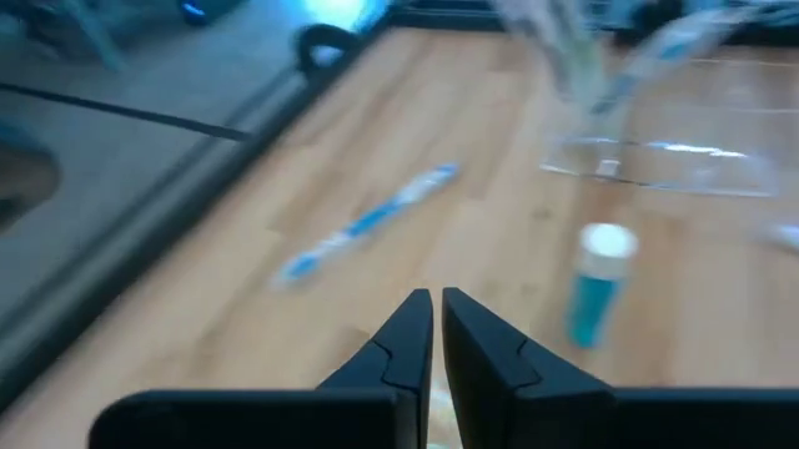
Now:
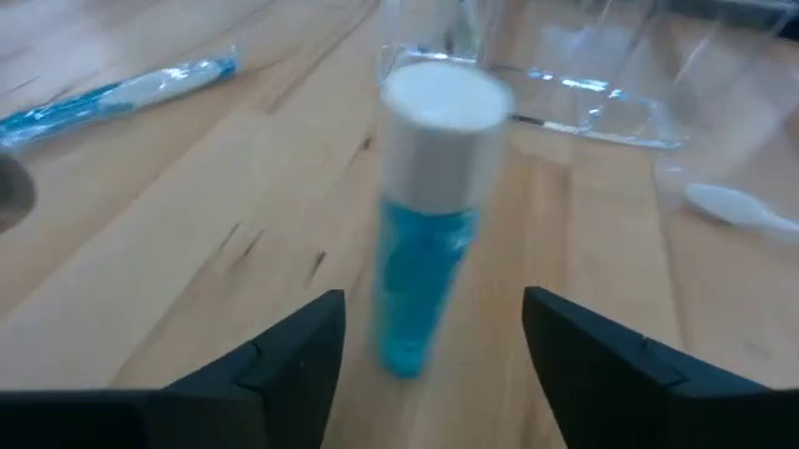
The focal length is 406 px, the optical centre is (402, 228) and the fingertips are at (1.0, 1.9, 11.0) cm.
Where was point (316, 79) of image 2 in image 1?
[502, 169]
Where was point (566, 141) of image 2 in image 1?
[682, 197]
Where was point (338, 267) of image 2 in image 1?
[542, 292]
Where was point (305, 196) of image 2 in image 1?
[513, 253]
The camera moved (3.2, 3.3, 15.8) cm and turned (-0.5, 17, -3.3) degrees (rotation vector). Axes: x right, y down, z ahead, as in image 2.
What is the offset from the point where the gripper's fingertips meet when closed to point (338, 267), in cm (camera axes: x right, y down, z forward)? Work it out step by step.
Match in image 1: (542, 292)
Lens distortion: small
Without the rotation = (542, 292) rotated by (0.5, -17, 3.3) degrees = (413, 289)
Shift in x = 413 − 338 = 75 px
Pixels from centre = 413 − 402 = 11 px
Depth = (focal length × move right − pixels from centre × move ahead) ÷ shift = (406 × 3.2 − 11 × 15.8) ÷ 75 = (1299.2 − 173.8) ÷ 75 = 1125.4 ÷ 75 = 15.0 cm
Right of the camera = (x − centre x) × depth ÷ focal length = (338 − 402) × 15.0 ÷ 406 = -2.4 cm
Down from the camera = (y − centre y) × depth ÷ focal length = (267 − 228) × 15.0 ÷ 406 = 1.4 cm
From the fingertips = (right, down, depth) − fingertips = (-2.4, 1.4, 15.0) − (1.0, 1.9, 11.0) = (-3.4, -0.5, 4.0) cm
If I closed now, would that point be between the fingertips? no
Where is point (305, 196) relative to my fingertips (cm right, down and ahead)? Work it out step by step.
Match in image 1: (513, 253)
Lens distortion: small
Without the rotation = (513, 253) rotated by (0.5, -17, 3.3) degrees = (388, 251)
Shift in x = 388 − 305 = 83 px
Pixels from centre = 388 − 402 = -14 px
Depth = (focal length × move right − pixels from centre × move ahead) ÷ shift = (406 × 3.2 − (-14) × 15.8) ÷ 83 = (1299.2 − (-221.2)) ÷ 83 = 1520.4 ÷ 83 = 18.3 cm
Right of the camera = (x − centre x) × depth ÷ focal length = (305 − 402) × 18.3 ÷ 406 = -4.4 cm
Down from the camera = (y − centre y) × depth ÷ focal length = (196 − 228) × 18.3 ÷ 406 = -1.4 cm
From the fingertips = (right, down, depth) − fingertips = (-4.4, -1.4, 18.3) − (1.0, 1.9, 11.0) = (-5.4, -3.3, 7.3) cm
If I closed now, would that point be between the fingertips? no
